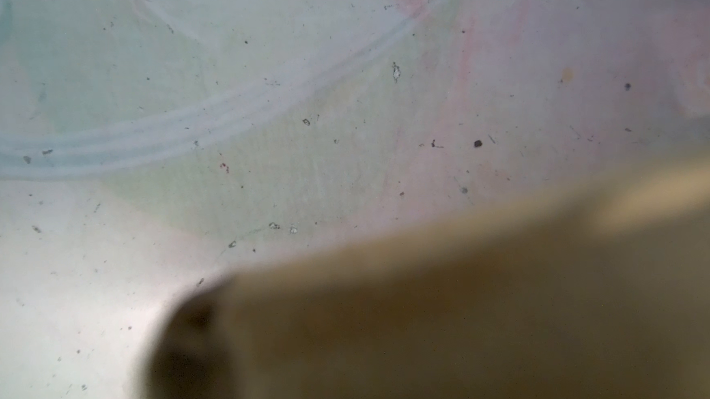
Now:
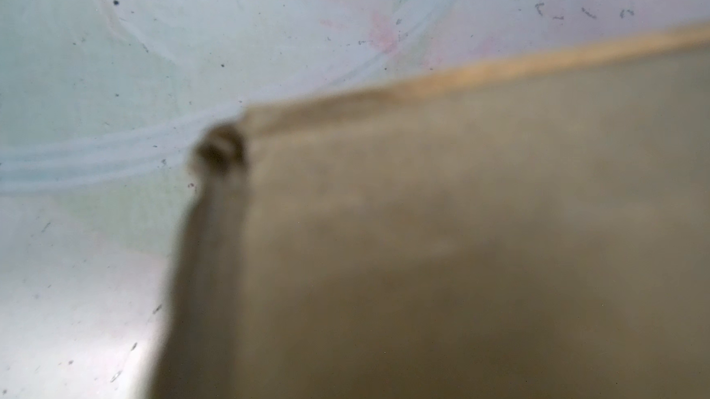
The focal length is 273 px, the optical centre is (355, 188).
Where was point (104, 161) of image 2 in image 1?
[142, 144]
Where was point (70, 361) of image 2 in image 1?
[129, 327]
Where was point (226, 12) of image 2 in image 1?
out of view
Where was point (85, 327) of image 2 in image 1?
[139, 297]
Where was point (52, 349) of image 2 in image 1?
[112, 317]
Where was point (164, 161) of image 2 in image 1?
[196, 142]
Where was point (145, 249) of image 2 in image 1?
[186, 227]
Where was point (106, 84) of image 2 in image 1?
[137, 68]
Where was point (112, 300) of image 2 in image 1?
[160, 273]
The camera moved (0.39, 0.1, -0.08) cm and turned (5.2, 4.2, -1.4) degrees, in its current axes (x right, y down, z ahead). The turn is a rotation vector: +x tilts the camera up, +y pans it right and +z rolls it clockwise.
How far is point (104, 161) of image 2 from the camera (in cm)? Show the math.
In image 1: (142, 144)
Lens distortion: small
With the camera's turn undone = (142, 144) rotated by (-5.2, -4.2, 1.4) degrees = (112, 161)
Shift in x = 112 - 104 = 8 px, too small to triangulate
Estimated depth ≈ 11.9 cm
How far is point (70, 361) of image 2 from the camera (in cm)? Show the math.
In image 1: (129, 327)
Lens distortion: small, but non-square pixels can throw off triangulation
Estimated depth ≈ 11.6 cm
